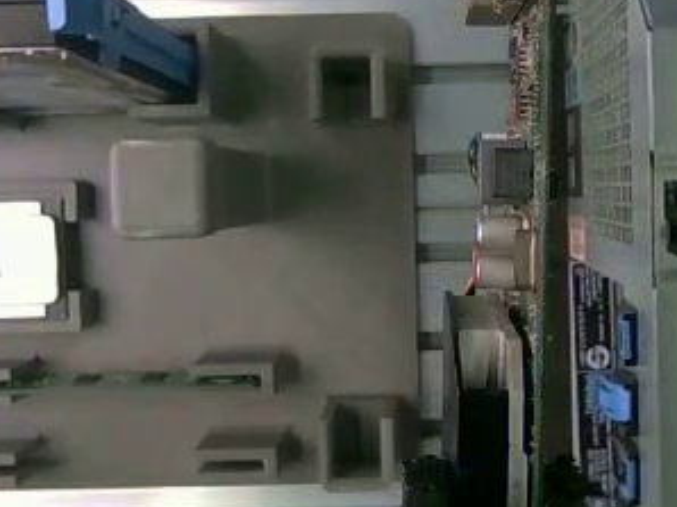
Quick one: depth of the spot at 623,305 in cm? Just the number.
27.1

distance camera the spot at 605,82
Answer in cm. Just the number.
28.5

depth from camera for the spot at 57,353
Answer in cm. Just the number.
41.8

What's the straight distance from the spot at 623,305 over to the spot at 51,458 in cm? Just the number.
27.3

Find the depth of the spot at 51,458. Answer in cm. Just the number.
42.1

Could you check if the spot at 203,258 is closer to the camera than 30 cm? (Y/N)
N

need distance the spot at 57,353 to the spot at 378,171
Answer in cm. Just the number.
16.4

